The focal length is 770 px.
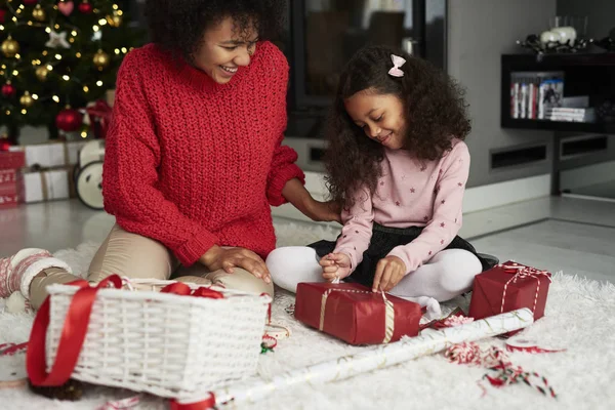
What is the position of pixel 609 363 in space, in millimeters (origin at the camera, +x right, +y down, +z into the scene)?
(561, 295, 1440)

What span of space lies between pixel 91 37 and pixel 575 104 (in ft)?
7.78

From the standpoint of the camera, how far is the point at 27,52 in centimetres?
399

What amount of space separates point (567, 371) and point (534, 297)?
27 centimetres

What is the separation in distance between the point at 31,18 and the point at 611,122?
277cm

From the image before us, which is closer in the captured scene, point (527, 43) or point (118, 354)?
point (118, 354)

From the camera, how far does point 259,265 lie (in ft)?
5.90

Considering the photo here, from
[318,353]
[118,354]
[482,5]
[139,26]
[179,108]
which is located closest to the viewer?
[118,354]

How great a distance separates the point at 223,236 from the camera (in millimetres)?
1914

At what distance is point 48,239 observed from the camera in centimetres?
285

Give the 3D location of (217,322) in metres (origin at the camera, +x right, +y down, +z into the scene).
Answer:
(-0.15, 0.19, 1.26)

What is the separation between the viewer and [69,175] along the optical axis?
151 inches

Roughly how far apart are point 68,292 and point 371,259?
2.79ft

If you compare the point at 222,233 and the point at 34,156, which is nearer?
the point at 222,233

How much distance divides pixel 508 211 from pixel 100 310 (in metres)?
2.22

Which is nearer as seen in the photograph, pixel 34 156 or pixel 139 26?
pixel 34 156

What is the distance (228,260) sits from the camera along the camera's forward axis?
1.78 meters

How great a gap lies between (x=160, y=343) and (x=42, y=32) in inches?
121

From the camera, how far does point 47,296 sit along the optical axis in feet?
4.22

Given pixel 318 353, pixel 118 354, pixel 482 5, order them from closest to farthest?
pixel 118 354 → pixel 318 353 → pixel 482 5

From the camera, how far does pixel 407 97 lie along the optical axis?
1803mm

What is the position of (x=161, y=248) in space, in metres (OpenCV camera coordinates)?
(-0.35, 0.10, 1.83)

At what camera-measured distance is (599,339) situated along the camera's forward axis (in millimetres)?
1562
